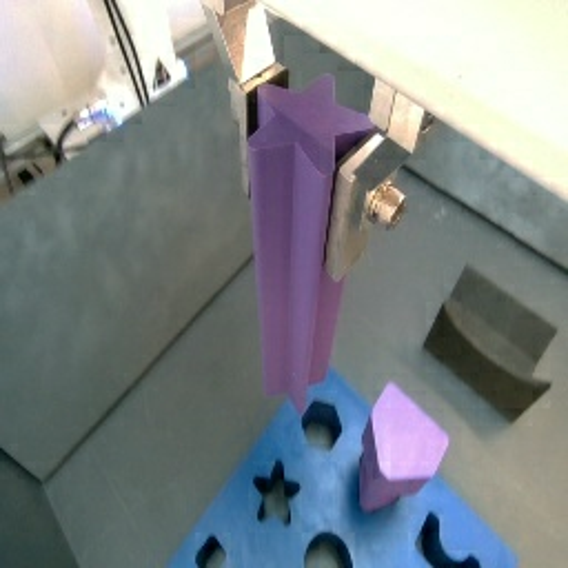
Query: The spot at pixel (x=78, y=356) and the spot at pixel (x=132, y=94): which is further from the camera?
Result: The spot at pixel (x=132, y=94)
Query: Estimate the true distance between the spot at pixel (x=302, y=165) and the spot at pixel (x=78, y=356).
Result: 38.2 centimetres
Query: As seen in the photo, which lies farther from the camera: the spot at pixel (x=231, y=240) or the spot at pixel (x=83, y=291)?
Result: The spot at pixel (x=231, y=240)
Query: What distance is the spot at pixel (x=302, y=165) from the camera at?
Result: 12.0 centimetres
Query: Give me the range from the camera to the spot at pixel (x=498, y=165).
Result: 54.4 centimetres
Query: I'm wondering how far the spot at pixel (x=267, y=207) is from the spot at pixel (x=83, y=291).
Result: 34.7 centimetres
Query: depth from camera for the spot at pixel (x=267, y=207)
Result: 13.9 centimetres
